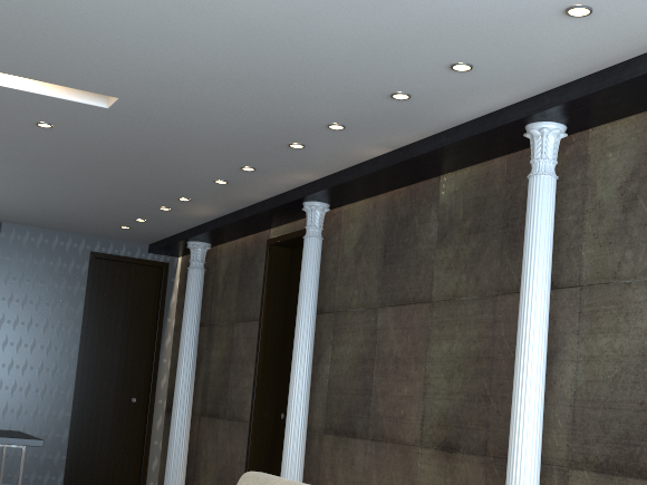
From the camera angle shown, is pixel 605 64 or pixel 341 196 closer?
pixel 605 64

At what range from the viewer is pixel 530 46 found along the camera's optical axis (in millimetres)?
4826

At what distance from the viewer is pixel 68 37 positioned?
5193 mm

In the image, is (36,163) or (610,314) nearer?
(610,314)

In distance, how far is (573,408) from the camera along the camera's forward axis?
17.9 feet

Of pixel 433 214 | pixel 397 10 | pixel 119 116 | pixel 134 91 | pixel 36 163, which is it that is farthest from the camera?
pixel 36 163

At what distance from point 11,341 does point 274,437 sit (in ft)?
11.9

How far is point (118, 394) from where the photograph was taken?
11753 mm

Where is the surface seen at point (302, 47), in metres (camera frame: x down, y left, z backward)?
(-0.99, 0.11, -5.07)

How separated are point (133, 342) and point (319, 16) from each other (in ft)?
26.0

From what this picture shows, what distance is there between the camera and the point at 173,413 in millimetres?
10584

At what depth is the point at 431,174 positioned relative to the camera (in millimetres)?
7010

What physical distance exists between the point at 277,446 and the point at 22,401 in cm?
349

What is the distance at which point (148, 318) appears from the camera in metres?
12.0

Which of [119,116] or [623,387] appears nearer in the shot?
[623,387]

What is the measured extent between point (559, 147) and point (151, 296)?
7.16m

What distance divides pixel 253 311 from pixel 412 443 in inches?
131

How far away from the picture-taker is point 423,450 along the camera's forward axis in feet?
22.0

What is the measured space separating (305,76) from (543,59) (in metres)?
1.29

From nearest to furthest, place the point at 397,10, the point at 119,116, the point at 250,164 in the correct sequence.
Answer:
the point at 397,10
the point at 119,116
the point at 250,164

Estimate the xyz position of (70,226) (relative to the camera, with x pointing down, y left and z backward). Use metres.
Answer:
(-0.18, 2.89, -11.23)

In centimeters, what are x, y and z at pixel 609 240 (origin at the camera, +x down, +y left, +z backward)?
(-1, -154, -543)

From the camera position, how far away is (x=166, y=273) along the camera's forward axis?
12091 millimetres
